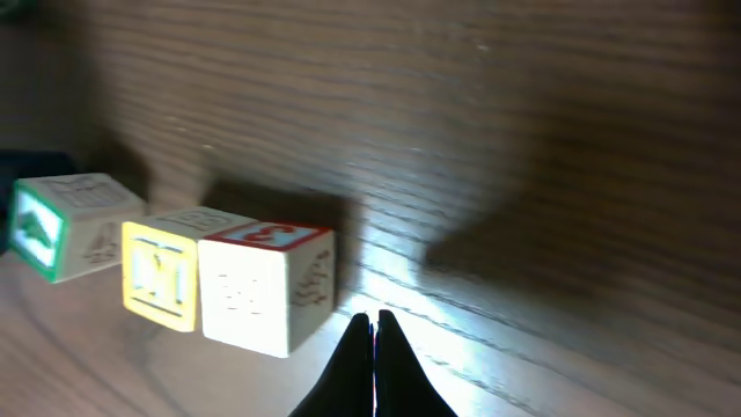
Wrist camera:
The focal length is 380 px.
How far is the yellow block at pixel (x=160, y=254) from the pale block at pixel (x=266, y=265) (cm)? Number only.

3.8

The pale block at pixel (x=266, y=265) — how wide is it in reality (cm)? Number only.

4.0

